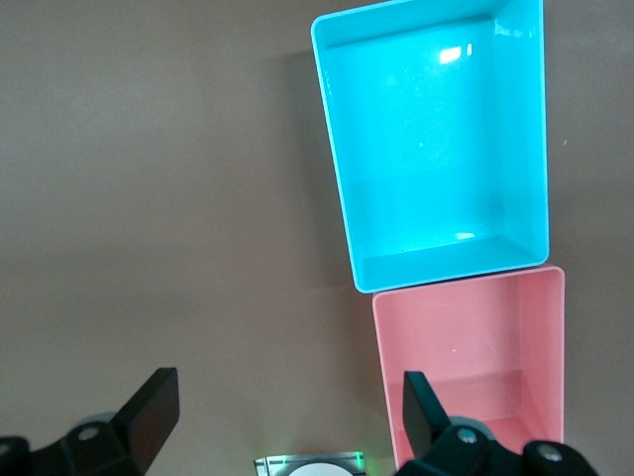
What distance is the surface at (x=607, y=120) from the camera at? 51.4 centimeters from the camera.
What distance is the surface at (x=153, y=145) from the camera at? 54.1 centimeters from the camera.
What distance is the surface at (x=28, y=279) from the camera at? 60.1 centimeters from the camera.
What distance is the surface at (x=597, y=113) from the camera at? 51.2 centimeters from the camera.
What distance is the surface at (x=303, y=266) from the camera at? 58.3 centimeters from the camera.
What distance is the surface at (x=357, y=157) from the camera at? 53.8 centimeters from the camera.
